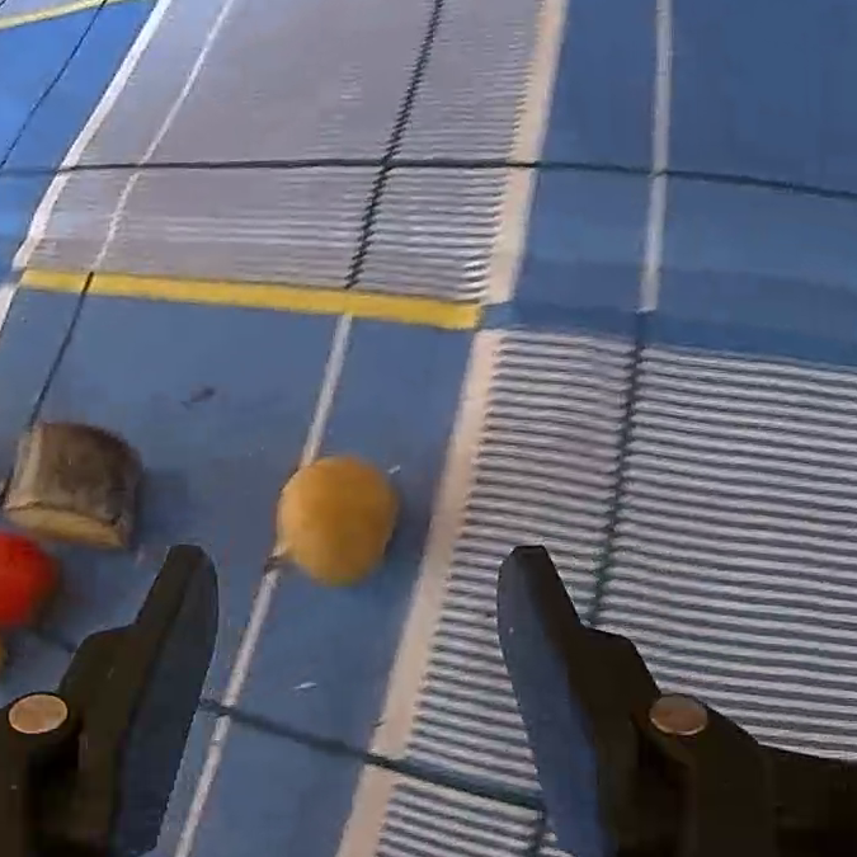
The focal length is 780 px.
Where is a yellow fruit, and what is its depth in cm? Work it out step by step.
Position in the image: (340, 509)
Endpoints: (312, 577), (357, 458)
Size in pixels = √((357 − 312)² + (577 − 458)²) = 127 px
Real size ≈ 2.8 cm
Depth = focal length × real size ÷ size in pixels = 780 × 2.8 ÷ 127 = 17.2 cm
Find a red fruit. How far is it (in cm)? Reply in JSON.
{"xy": [8, 578], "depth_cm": 18.4}
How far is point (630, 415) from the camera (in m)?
0.171
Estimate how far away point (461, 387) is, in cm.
18.8
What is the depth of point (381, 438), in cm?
19.0
